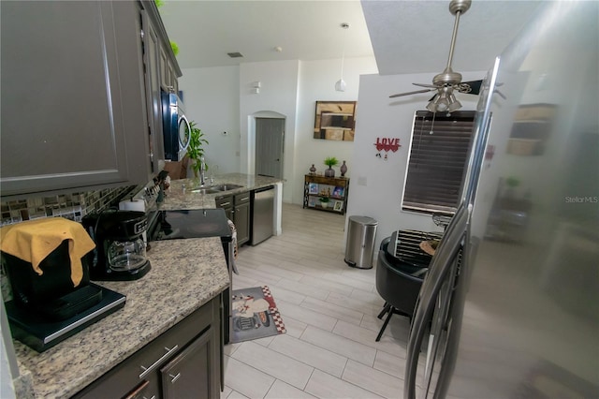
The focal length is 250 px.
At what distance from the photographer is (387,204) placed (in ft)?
10.8

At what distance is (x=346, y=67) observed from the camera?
5.17m

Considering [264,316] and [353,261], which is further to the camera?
[353,261]

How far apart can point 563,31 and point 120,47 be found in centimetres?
116

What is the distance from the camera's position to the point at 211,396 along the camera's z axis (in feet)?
4.11

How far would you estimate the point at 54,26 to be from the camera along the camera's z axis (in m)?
0.72

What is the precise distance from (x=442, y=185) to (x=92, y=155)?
129 inches

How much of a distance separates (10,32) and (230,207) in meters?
2.56

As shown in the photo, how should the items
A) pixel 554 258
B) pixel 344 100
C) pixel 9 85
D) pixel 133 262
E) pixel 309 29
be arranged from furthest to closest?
pixel 344 100
pixel 309 29
pixel 133 262
pixel 9 85
pixel 554 258

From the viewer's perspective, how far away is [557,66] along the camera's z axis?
1.12ft

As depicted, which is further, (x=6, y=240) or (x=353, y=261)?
(x=353, y=261)

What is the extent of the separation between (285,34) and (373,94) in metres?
2.11

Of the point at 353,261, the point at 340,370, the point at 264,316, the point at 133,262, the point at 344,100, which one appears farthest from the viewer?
the point at 344,100

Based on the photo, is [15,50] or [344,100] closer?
[15,50]

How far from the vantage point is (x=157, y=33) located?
1.45 metres

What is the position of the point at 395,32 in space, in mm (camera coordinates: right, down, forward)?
(788, -1372, 2072)

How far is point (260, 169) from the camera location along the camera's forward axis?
6.46 meters

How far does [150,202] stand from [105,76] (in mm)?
1408

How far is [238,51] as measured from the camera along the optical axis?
522 centimetres

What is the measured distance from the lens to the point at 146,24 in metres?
1.12

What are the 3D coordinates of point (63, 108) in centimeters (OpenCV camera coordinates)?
(-70, -27, 75)

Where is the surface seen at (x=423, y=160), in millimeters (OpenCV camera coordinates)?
(1506, -472, 3064)

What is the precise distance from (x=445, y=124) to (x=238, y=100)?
16.3ft
